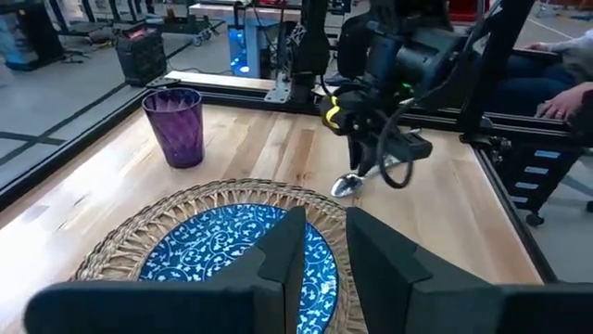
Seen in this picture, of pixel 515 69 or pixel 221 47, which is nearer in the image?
pixel 515 69

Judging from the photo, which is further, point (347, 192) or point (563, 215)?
point (563, 215)

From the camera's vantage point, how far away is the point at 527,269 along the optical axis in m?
0.380

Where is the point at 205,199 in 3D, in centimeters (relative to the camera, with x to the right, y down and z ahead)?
(-14.2, 4.6, 45.5)

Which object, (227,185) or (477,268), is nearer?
(477,268)

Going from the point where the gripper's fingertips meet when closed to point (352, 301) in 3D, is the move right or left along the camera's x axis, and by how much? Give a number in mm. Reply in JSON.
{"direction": "right", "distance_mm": 50}

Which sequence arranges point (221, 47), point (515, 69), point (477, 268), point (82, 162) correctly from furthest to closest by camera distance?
point (221, 47)
point (515, 69)
point (82, 162)
point (477, 268)

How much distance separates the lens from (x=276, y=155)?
568mm

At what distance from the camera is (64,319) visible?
0.036 meters

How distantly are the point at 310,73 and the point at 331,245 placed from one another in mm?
390

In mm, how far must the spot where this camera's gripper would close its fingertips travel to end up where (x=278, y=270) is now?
50

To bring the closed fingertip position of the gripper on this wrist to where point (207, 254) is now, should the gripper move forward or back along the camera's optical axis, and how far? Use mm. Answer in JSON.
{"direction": "forward", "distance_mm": 245}

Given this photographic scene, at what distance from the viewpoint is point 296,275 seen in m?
0.061

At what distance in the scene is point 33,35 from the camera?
3.101m

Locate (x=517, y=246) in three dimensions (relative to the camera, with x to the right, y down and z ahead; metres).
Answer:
(0.302, 0.106, 0.410)

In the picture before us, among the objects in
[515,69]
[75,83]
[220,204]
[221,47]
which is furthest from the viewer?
[221,47]

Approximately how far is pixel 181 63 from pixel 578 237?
3.461 meters

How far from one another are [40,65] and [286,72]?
3.866m

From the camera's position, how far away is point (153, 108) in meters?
0.502

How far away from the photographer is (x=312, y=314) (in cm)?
30.2

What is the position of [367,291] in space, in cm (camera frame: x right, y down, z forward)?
(1.8, 3.3, 8.0)

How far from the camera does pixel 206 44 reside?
3.809 metres

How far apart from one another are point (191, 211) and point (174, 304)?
0.427 m

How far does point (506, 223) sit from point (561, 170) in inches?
13.74

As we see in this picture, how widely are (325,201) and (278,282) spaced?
15.81 inches

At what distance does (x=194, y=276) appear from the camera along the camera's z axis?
0.334 meters

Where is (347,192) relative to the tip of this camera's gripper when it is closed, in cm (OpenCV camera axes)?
(7.0, 1.9, 37.8)
